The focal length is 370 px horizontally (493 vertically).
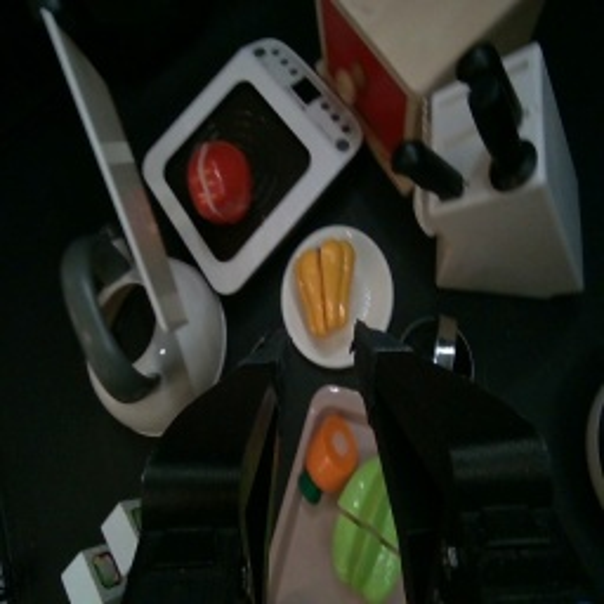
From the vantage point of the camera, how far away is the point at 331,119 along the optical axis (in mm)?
384

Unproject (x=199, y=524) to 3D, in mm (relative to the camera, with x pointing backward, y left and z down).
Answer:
(-70, 19, 32)

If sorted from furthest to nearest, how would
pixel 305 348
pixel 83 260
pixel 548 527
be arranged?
1. pixel 305 348
2. pixel 83 260
3. pixel 548 527

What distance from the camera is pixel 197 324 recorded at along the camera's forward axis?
0.332m

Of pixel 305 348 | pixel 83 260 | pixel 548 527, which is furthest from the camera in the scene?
pixel 305 348

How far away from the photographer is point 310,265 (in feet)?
1.132

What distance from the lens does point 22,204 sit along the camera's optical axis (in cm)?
48.9

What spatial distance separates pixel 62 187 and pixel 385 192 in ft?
1.355

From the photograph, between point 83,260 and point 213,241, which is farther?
point 213,241

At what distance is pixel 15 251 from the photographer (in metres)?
0.472

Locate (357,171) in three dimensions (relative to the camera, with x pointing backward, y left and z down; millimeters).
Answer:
(-392, -59, -105)

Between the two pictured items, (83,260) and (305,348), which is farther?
(305,348)

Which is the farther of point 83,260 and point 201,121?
point 201,121

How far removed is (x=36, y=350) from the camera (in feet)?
1.405

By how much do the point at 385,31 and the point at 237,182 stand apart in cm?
15.9

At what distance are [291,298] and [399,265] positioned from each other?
0.356 ft

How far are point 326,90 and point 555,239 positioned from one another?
24.3cm

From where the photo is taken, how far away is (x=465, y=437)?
75mm

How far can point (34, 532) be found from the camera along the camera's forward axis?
14.73 inches

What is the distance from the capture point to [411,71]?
274 mm

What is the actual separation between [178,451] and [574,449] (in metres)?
0.335

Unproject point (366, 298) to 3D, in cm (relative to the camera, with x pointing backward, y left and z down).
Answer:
(-35.4, -6.2, -0.3)

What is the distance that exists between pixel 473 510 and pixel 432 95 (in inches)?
10.17
